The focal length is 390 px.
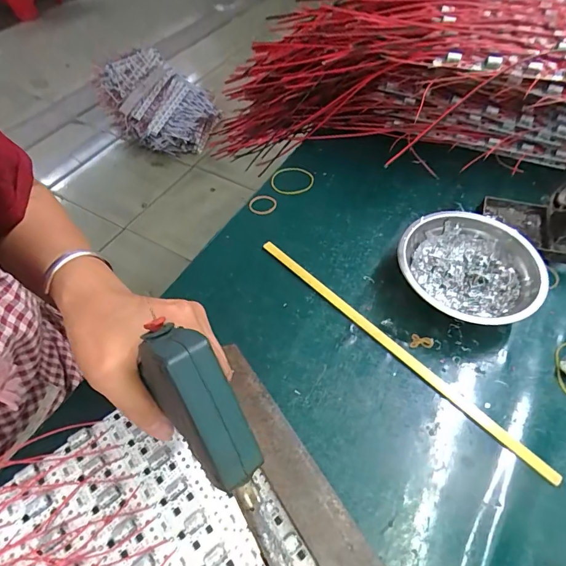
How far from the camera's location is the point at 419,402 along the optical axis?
1.069 feet

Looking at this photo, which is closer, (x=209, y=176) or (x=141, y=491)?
(x=141, y=491)

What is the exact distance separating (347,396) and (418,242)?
0.572 ft

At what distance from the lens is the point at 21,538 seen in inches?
10.59

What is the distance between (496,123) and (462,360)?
0.308m

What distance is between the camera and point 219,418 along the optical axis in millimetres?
201

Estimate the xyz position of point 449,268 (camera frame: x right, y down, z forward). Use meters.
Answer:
(0.167, -0.015, 0.395)

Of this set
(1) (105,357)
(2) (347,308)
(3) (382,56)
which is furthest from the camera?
(3) (382,56)

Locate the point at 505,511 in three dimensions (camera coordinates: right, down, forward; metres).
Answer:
(0.158, 0.163, 0.279)

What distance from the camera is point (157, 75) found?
5.580 feet

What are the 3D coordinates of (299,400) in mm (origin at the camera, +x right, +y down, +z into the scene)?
(14, 98, 326)

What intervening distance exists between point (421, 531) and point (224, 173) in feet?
4.878

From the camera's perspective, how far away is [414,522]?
0.275 m

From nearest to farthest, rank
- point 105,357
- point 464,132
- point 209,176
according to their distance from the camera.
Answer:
point 105,357
point 464,132
point 209,176

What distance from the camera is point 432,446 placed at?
11.95 inches

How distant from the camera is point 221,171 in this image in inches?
62.90

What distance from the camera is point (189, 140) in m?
1.684

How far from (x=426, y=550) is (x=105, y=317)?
26.5 cm

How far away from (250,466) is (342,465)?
0.115 m

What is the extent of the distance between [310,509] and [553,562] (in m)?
0.164

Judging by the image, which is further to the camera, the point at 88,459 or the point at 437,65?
the point at 437,65

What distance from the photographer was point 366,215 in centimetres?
45.5

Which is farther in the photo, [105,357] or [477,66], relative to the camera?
[477,66]
